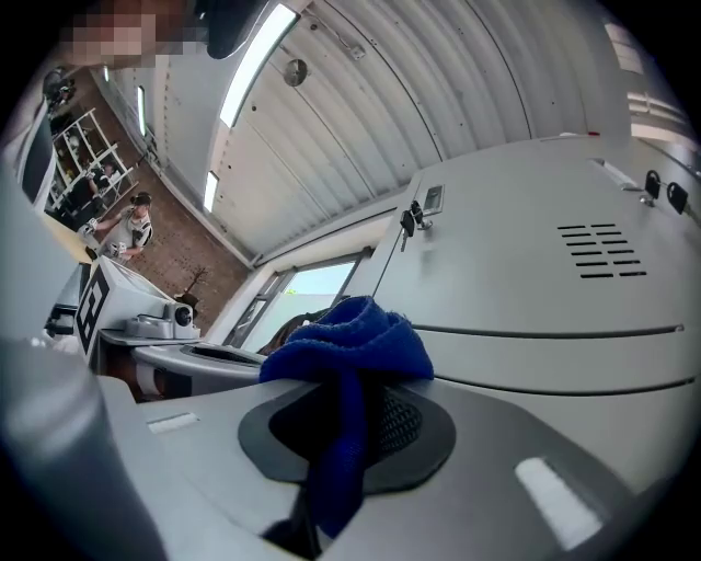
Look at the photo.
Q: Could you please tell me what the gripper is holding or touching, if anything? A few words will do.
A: A blue cloth
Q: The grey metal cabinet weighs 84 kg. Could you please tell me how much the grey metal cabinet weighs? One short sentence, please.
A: The grey metal cabinet weighs 84 kg.
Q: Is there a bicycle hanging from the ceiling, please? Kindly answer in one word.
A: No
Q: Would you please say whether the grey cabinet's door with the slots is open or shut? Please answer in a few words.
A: It is shut
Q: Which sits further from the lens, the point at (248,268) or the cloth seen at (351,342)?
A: the point at (248,268)
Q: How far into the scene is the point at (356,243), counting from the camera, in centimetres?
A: 181.9 cm
